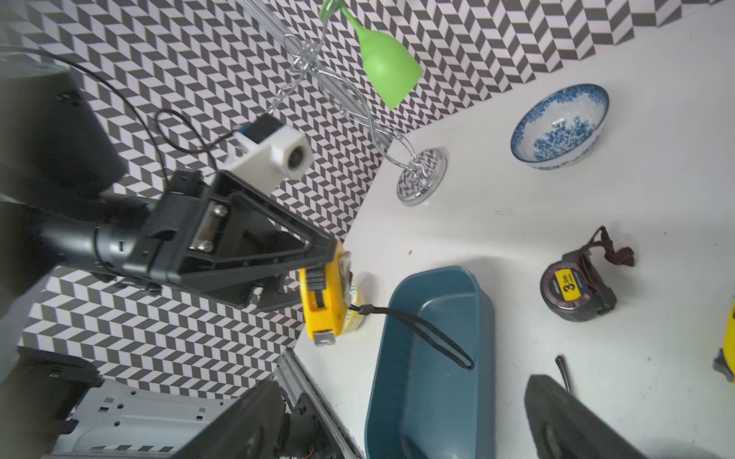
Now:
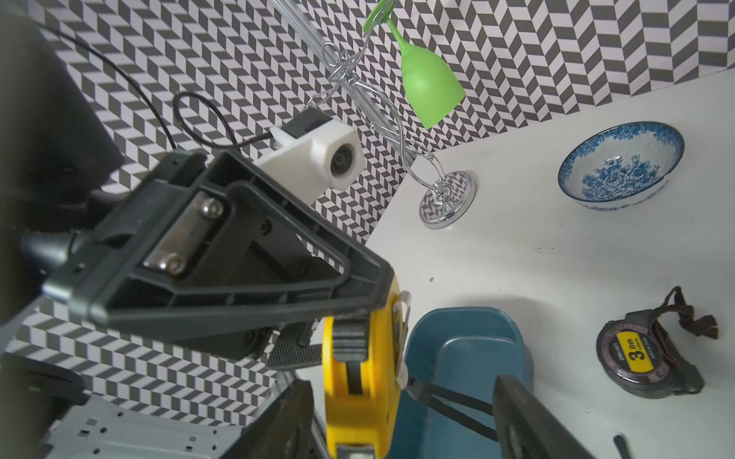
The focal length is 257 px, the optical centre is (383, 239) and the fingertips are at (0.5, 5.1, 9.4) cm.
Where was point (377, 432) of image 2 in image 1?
[334, 324]
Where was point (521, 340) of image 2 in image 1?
[480, 289]
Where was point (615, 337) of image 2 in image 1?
[554, 275]
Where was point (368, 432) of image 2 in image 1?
[329, 324]
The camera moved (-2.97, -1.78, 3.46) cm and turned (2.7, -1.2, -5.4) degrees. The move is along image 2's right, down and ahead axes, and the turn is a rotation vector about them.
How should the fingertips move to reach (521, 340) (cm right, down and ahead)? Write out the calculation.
Match in image 1: (480, 289)
Lens distortion: small
Without the rotation = (480, 289) rotated by (-2.7, 1.2, 5.4) degrees = (481, 312)
Parallax in x = 481 − 521 = -40 px
Pixels from centre = 481 − 383 = 98 px
Depth = (focal length × move right − pixels from centre × move ahead) ÷ parallax = (257 × (-2.97) − 98 × 3.46) ÷ (-40) = (-763.29 − 339.08) ÷ (-40) = -1102.37 ÷ (-40) = 27.6 cm
Right of the camera ≈ 14.8 cm
Down from the camera ≈ 10.1 cm
Offset = (right, down, depth) − fingertips = (14.8, 10.1, 27.6) − (0.5, 5.1, 9.4) = (14.3, 5.0, 18.2) cm
Between the fingers? no
